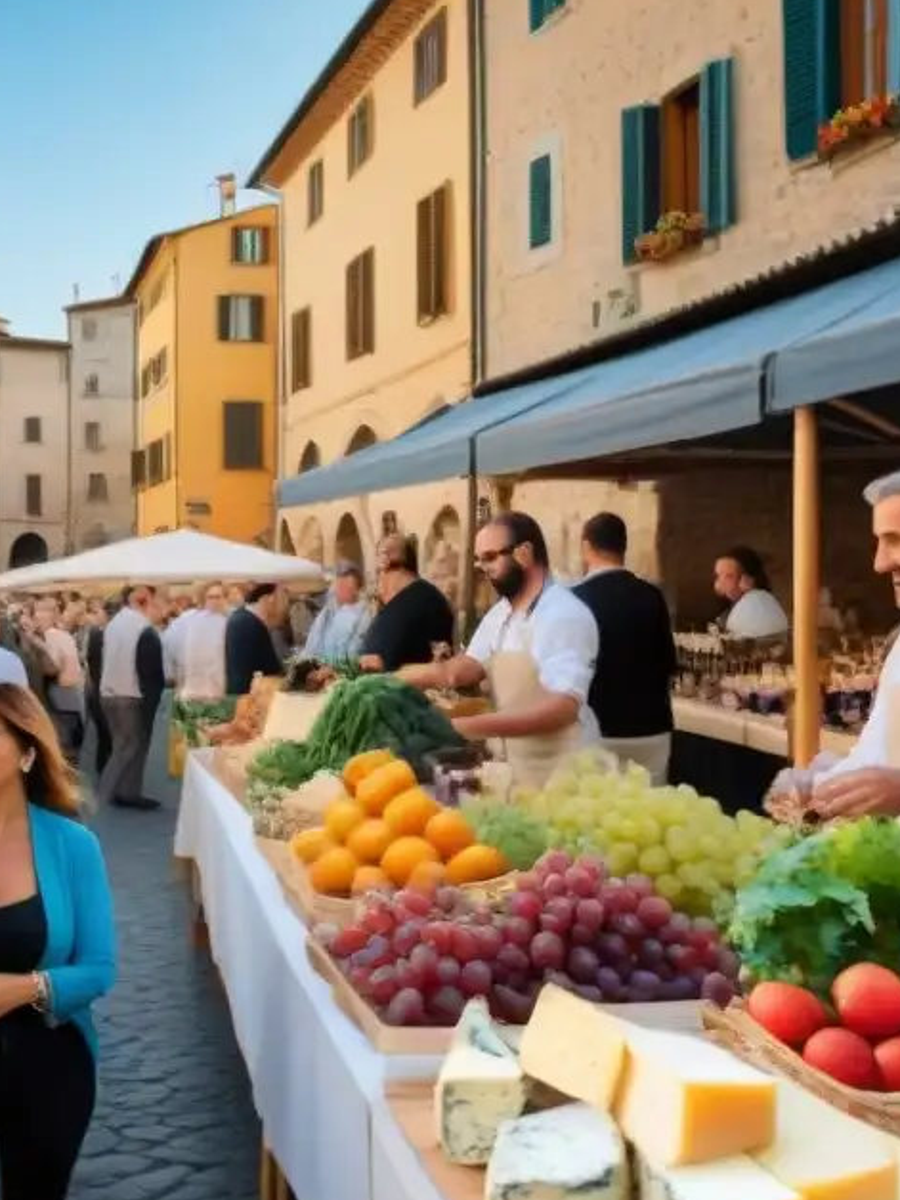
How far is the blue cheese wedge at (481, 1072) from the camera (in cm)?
228.9
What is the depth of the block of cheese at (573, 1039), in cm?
215.6
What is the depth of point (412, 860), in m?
3.895
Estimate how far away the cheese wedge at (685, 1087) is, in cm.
187.2
